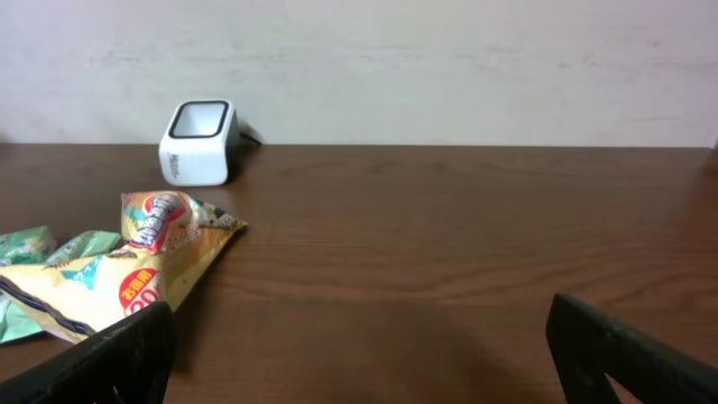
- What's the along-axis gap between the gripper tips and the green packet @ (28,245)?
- 0.221 m
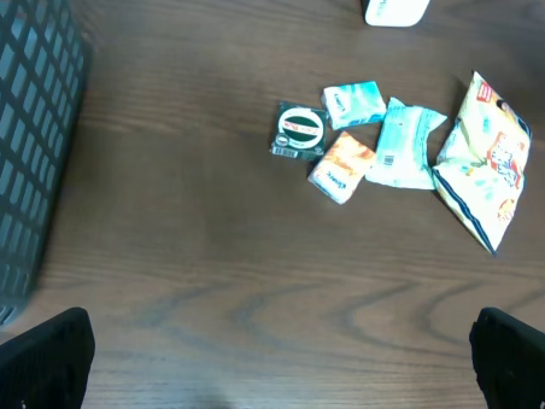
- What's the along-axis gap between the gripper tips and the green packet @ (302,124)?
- 0.399 m
